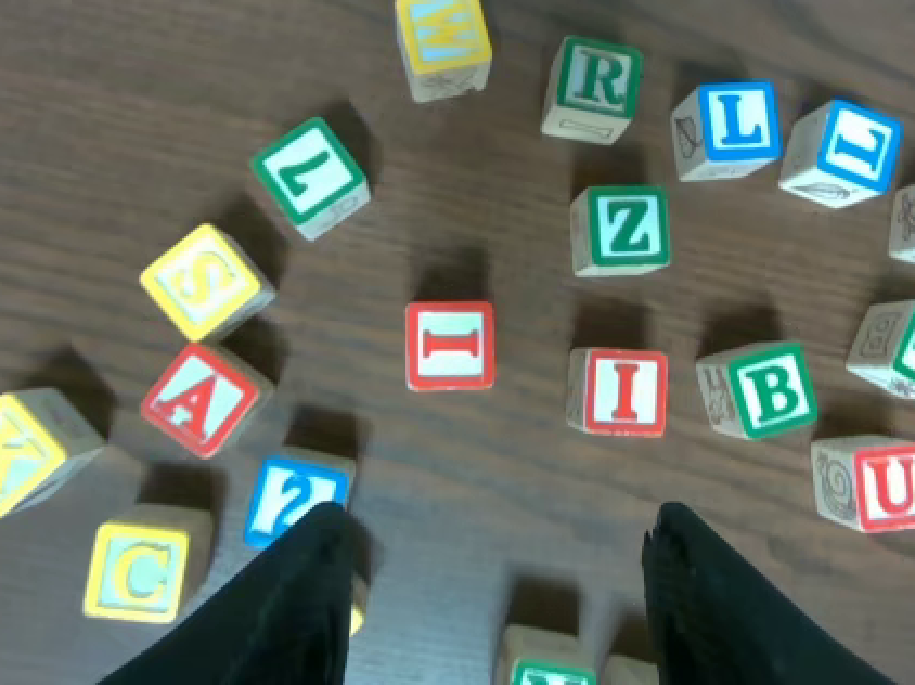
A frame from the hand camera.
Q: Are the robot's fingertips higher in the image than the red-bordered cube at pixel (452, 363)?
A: No.
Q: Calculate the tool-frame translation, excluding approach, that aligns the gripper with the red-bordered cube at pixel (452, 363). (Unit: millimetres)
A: 14 mm left and 57 mm down.
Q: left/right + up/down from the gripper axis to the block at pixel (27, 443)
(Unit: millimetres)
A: 151 mm left and 71 mm down.
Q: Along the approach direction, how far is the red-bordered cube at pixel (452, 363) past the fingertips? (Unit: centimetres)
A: Approximately 13.9 cm.
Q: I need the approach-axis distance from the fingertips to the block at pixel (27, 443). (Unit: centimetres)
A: Approximately 11.2 cm.
